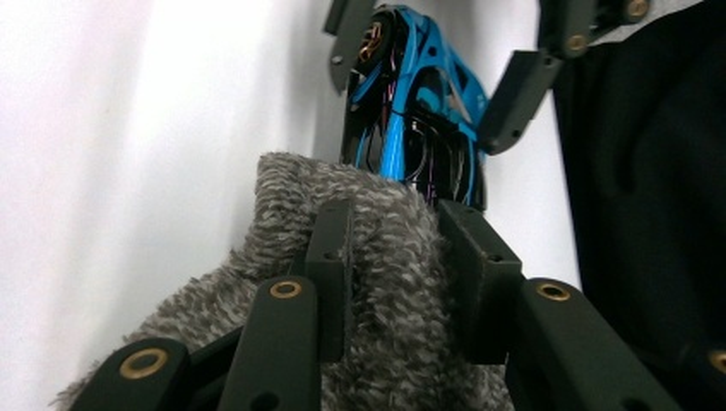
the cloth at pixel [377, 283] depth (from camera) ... 9 cm
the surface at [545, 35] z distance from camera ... 13 cm
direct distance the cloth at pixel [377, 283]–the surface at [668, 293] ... 25 cm
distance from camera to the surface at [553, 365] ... 5 cm
